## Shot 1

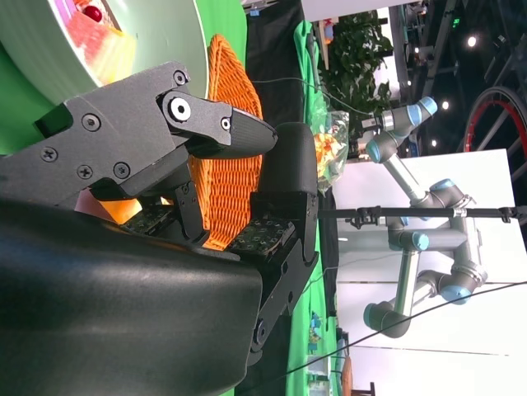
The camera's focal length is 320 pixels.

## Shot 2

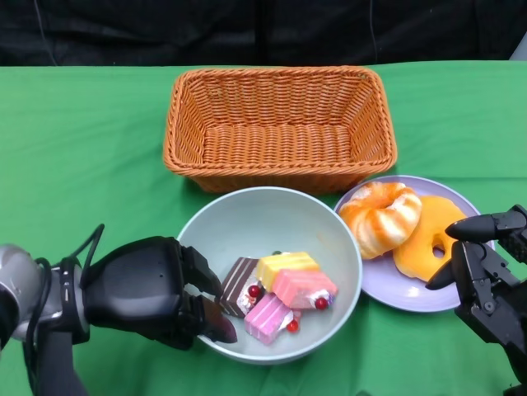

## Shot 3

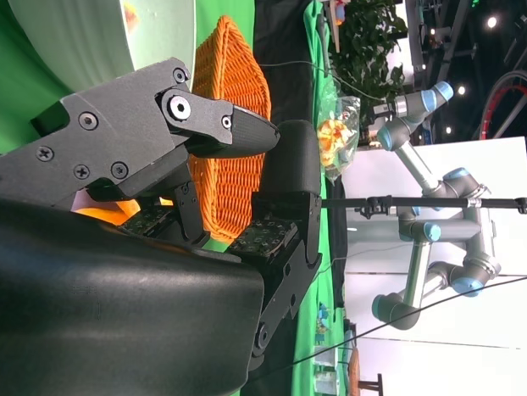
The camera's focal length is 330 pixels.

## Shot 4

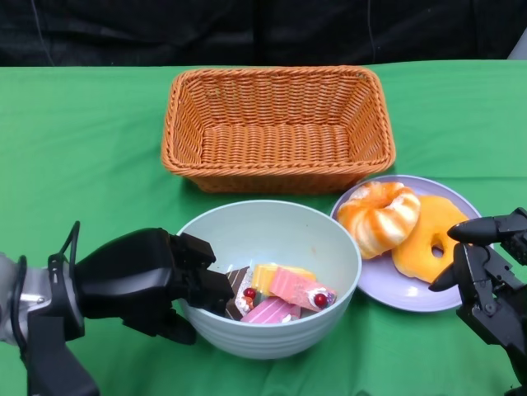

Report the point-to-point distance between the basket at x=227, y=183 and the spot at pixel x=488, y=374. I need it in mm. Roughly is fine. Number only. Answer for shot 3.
1795
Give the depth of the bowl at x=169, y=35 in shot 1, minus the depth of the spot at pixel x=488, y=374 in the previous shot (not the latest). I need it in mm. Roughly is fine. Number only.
-1222
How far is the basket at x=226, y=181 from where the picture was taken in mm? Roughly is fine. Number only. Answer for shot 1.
531
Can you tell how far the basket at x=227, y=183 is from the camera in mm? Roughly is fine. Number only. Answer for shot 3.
523
